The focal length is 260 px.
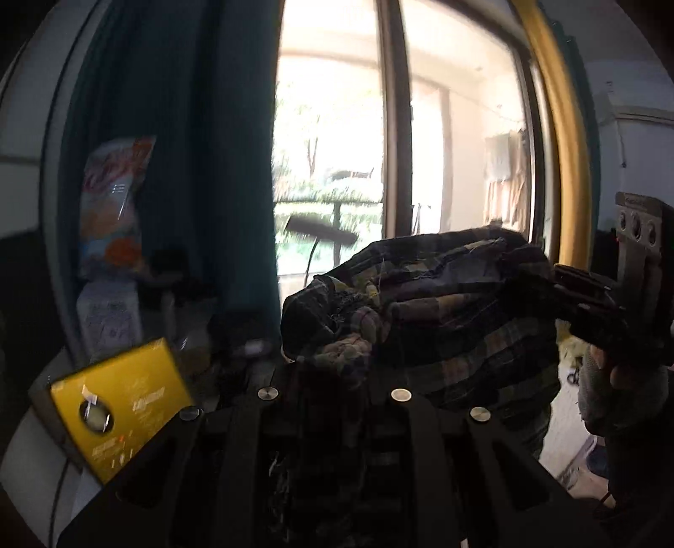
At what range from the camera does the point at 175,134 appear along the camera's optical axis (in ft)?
1.306

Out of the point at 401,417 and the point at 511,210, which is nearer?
the point at 401,417

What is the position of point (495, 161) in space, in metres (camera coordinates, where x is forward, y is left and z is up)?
(1.555, -1.242, 0.903)

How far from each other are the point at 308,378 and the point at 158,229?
54.1 cm

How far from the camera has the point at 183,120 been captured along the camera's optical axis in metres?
0.386

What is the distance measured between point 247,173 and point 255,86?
6.54 inches

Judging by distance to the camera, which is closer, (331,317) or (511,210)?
(331,317)

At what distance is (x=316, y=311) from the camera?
0.334ft

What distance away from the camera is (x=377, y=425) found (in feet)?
0.224

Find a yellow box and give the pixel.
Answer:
(118,405)

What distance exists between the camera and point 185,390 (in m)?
0.332

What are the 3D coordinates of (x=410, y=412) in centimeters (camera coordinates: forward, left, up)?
(6.5, -2.2, -3.8)

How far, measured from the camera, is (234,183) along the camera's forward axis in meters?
0.415

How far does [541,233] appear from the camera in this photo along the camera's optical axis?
0.903 meters

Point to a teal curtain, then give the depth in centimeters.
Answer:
(198, 169), 41.4 centimeters

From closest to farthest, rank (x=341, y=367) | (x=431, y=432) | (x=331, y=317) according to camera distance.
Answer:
(x=431, y=432), (x=341, y=367), (x=331, y=317)

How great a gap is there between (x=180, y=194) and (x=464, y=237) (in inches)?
20.34

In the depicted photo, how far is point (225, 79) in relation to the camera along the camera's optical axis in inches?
12.93

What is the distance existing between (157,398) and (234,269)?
0.911ft
